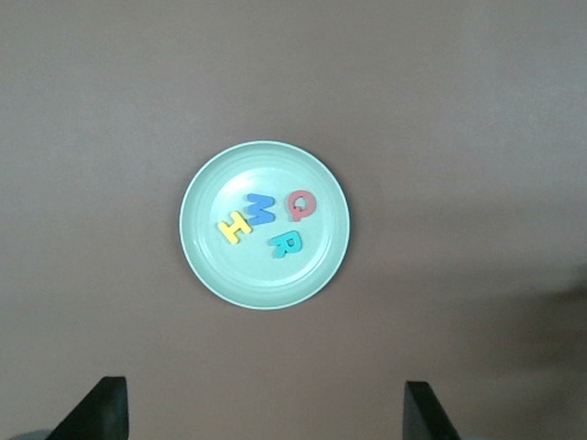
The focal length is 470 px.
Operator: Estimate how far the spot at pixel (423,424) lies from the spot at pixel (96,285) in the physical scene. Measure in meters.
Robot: They're about 0.542 m apart.
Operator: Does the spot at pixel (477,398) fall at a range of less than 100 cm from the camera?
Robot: yes
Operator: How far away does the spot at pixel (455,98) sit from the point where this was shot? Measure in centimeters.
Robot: It's about 56.1 cm away.
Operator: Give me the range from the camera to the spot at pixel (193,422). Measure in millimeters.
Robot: I'd say 604 mm.
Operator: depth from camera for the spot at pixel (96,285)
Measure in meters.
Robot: Maybe 0.585 m.
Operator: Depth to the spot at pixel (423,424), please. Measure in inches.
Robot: Looks like 4.9 in.
